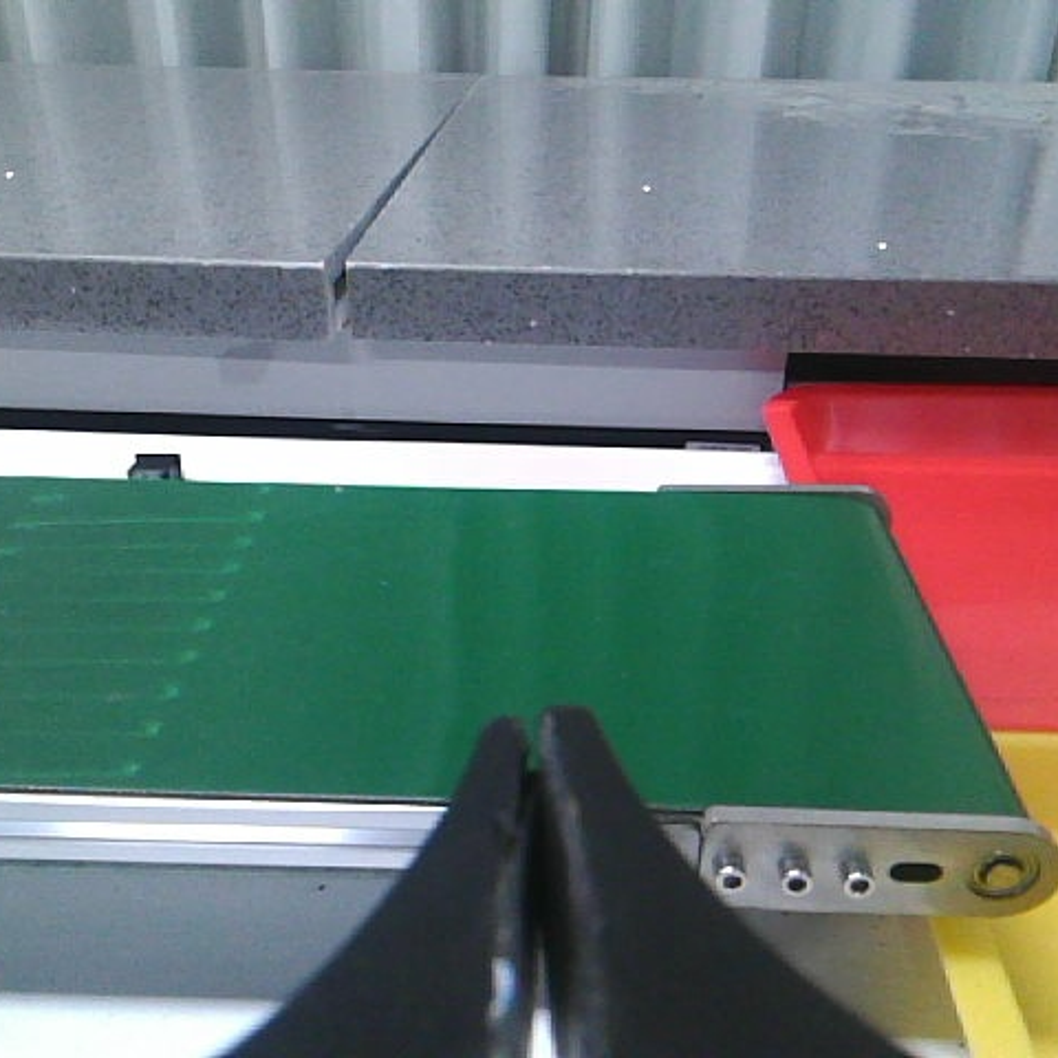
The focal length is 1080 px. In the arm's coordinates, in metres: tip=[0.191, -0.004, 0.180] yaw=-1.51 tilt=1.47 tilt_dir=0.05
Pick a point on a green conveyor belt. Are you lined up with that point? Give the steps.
Green conveyor belt: pixel (188, 638)
Where the gripper would land if lowered vertically: below the image
Error right in the image ≈ -0.097 m
Error up in the image ≈ 0.166 m
Image right, in the arm's axes = (cos(yaw), sin(yaw)) = (cos(-1.51), sin(-1.51)) = (0.061, -0.998)
Image up, in the arm's axes = (-sin(yaw), cos(yaw)) = (0.998, 0.061)
Move = error right × image right + error up × image up = -0.097 × (0.061, -0.998) + 0.166 × (0.998, 0.061) = (0.160, 0.107) m
New position = tip + move = (0.191, -0.004) + (0.160, 0.107) = (0.351, 0.103) m
Length of the move = √(0.160² + 0.107²) = 0.192 m
Lined up (within 0.02 m)? 0.192 ≥ 0.02, so no
